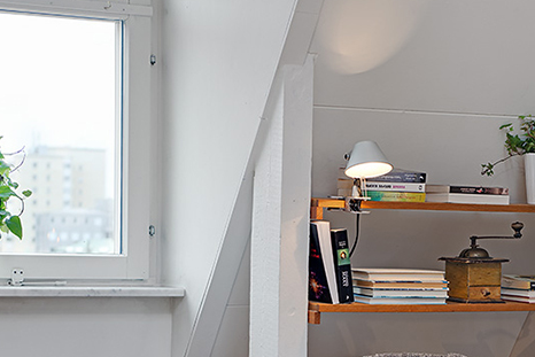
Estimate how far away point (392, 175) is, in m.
2.990
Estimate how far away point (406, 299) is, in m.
3.031
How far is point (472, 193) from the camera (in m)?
3.070
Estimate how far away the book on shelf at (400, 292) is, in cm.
301.4
